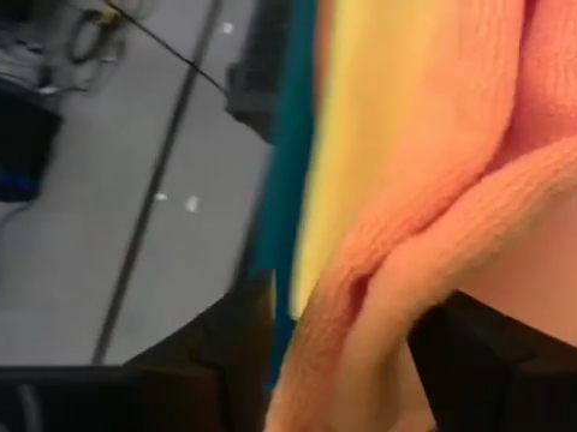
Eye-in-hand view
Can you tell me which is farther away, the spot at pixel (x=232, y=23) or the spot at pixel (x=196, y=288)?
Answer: spot at pixel (x=232, y=23)
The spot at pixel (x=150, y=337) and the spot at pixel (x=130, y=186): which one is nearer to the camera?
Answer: spot at pixel (x=150, y=337)
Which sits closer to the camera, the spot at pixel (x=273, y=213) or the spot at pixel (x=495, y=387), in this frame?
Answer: spot at pixel (x=495, y=387)
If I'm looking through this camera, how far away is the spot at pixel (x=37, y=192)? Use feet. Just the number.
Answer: 6.5
